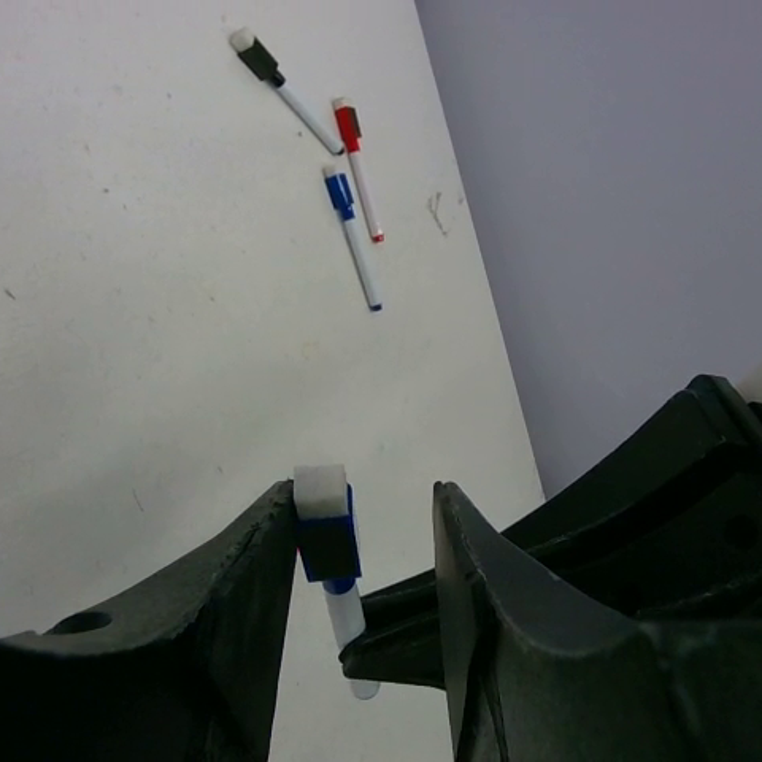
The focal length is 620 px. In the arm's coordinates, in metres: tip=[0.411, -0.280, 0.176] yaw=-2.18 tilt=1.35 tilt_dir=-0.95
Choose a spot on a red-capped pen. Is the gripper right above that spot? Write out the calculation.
Red-capped pen: at (343, 107)
Going straight down, the gripper lands at: (15, 525)
Gap right in the picture ≈ 0.172 m
Gap up in the picture ≈ 0.328 m
Picture right, in the arm's axes = (cos(yaw), sin(yaw)) = (cos(-2.18), sin(-2.18)) = (-0.572, -0.820)
Picture up, in the arm's axes = (-sin(yaw), cos(yaw)) = (0.820, -0.572)
Move = gap right × picture right + gap up × picture up = 0.172 × (-0.572, -0.820) + 0.328 × (0.820, -0.572) = (0.171, -0.329) m
Goal = tip + move = (0.411, -0.280) + (0.171, -0.329) = (0.582, -0.609) m
Distance to move = √(0.171² + (-0.329)²) = 0.371 m
Lined up (within 0.02 m)? 0.371 ≥ 0.02, so no
